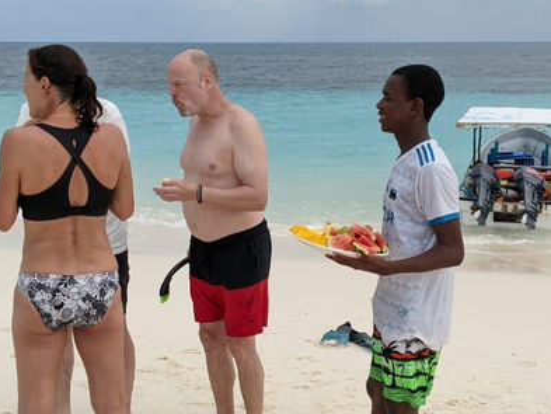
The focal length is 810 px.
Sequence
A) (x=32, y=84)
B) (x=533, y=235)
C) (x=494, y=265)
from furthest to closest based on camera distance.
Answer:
(x=533, y=235) > (x=494, y=265) > (x=32, y=84)

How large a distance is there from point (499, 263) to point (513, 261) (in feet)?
0.72

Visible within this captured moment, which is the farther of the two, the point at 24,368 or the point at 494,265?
the point at 494,265

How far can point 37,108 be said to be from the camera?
326 centimetres

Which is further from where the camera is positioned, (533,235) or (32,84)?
(533,235)

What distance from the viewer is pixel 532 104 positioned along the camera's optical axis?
3807 cm

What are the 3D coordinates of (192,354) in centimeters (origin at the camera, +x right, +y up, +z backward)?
(-62, -110, -615)

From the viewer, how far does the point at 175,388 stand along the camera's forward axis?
17.8 ft

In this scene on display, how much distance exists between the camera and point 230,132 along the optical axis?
4033 millimetres

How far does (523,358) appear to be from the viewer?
646 cm

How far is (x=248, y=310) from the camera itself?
13.6 ft

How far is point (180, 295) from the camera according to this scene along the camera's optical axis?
8.12 metres

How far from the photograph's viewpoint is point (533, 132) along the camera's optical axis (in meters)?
16.5

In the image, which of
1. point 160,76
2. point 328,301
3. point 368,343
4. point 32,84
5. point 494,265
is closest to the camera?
point 32,84

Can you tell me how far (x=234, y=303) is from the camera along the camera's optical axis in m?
4.14

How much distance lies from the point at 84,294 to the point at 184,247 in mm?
7904

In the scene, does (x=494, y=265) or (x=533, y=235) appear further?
(x=533, y=235)

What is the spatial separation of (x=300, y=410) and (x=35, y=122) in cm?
272

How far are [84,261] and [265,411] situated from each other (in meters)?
2.22

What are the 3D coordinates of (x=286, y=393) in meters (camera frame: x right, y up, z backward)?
(0.07, -1.22, -5.38)

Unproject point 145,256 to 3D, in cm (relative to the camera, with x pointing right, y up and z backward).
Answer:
(-166, -62, -1040)

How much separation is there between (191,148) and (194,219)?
37 centimetres

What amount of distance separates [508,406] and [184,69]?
3.12 metres
